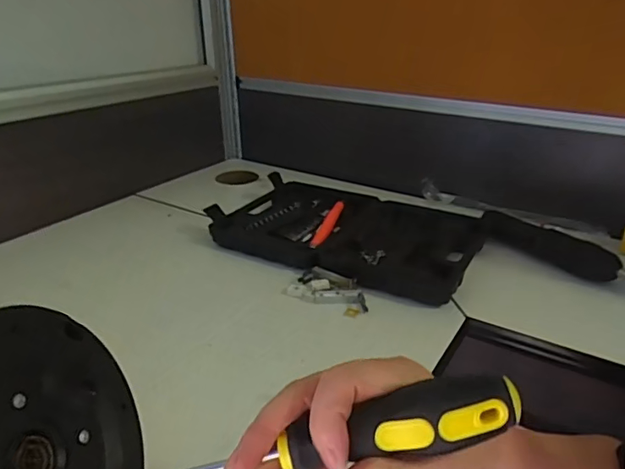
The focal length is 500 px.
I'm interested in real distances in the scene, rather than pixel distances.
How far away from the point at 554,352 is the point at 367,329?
0.187m

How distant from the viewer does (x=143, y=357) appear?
1.598 ft

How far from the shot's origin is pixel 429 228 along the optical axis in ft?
2.195

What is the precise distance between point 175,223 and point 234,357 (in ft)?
1.112

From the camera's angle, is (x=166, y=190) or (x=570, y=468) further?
(x=166, y=190)

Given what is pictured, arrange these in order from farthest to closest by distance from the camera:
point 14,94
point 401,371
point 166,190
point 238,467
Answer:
point 166,190
point 14,94
point 401,371
point 238,467

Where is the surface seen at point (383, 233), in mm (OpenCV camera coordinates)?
(98, -2, 679)

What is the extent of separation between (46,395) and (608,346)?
586 millimetres

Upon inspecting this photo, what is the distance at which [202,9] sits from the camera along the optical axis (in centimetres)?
93.5

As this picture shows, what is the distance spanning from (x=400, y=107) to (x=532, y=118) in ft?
0.653

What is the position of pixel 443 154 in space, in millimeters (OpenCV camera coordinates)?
(207, -126, 774)

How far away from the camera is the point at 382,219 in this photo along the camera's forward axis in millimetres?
698

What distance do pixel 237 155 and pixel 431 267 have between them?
0.587 meters

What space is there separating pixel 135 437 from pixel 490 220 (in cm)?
52.4

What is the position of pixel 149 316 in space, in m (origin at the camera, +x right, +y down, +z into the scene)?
(-0.173, 0.087, 0.539)

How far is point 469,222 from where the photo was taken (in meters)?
0.674

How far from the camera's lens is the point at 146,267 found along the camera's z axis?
0.647 metres

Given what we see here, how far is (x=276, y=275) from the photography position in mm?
614

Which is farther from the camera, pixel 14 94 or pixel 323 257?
pixel 14 94

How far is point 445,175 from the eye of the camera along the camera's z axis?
0.776 meters

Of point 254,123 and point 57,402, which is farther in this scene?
point 254,123

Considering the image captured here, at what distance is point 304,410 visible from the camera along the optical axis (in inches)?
8.98

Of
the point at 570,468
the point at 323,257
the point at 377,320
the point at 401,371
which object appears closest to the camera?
the point at 401,371
